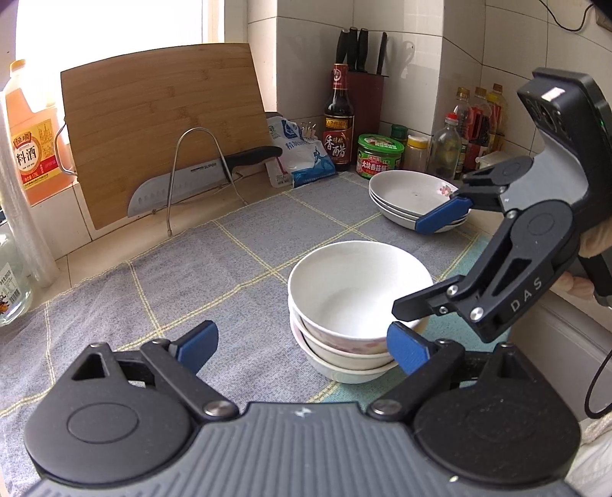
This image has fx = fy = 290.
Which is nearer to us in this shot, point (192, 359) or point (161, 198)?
point (192, 359)
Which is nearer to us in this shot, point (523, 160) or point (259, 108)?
point (523, 160)
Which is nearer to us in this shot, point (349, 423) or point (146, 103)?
point (349, 423)
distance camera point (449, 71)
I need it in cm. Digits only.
49.9
